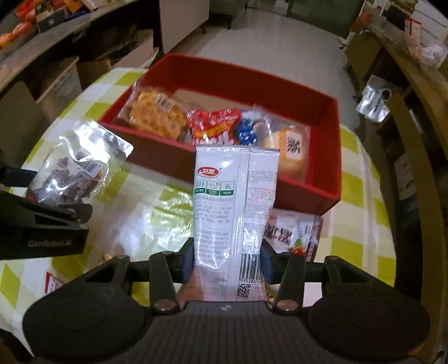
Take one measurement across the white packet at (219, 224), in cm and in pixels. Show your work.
True span ≈ 4.6 cm
Endpoints: (193, 222), (264, 228)
Span in the image = √((264 − 193)² + (228 − 222)²) = 71 px
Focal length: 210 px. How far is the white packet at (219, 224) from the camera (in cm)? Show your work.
Distance from the camera = focal length × true span ÷ span in the image = 210 × 4.6 ÷ 71 = 13.6 cm
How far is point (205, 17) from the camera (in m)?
0.893
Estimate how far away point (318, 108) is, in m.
0.288
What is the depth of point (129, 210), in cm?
23.1
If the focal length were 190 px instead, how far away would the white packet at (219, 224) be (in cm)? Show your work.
Distance from the camera = focal length × true span ÷ span in the image = 190 × 4.6 ÷ 71 = 12.3 cm
